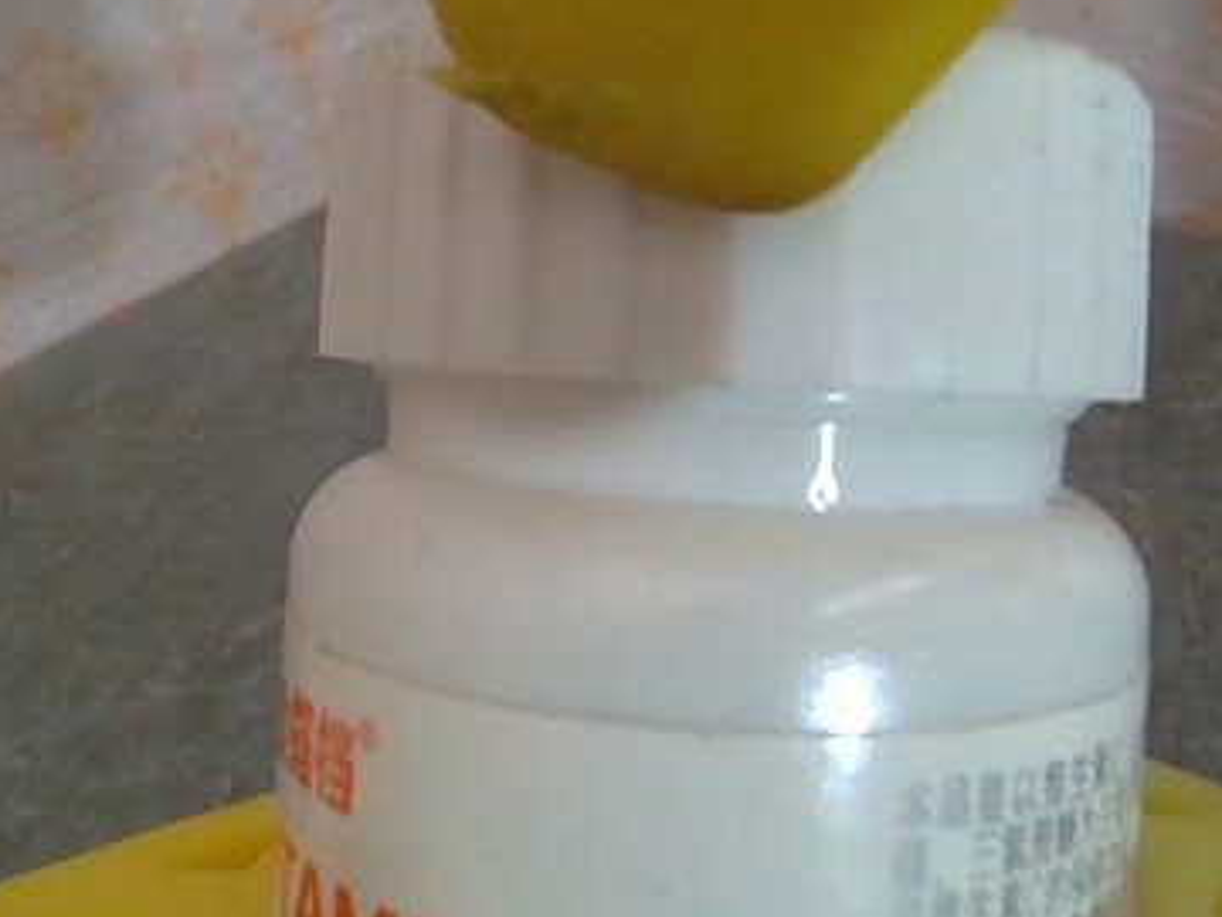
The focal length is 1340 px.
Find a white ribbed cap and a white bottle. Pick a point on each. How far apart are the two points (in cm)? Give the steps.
White ribbed cap: pixel (975, 266), depth ≈ 5.7 cm
White bottle: pixel (717, 633), depth ≈ 5.3 cm
Gap across the image ≈ 1.8 cm
Depth gap = 5.7 − 5.3 = 0.4 cm
Distance = √(gap across the image² + depth gap²) = √(1.8² + 0.4²) = 1.8 cm
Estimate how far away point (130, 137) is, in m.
0.597
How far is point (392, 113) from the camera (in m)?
0.062
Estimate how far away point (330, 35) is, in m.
0.696
